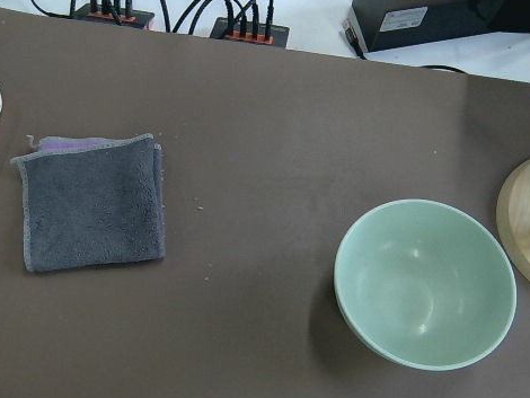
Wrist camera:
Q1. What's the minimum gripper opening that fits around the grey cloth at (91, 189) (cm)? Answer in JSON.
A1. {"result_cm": 12.6}

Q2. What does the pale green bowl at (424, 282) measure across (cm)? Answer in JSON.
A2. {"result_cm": 13.3}

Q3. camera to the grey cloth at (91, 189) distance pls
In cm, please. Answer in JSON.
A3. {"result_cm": 47.6}

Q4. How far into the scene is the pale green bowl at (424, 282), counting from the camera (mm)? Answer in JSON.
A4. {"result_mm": 436}

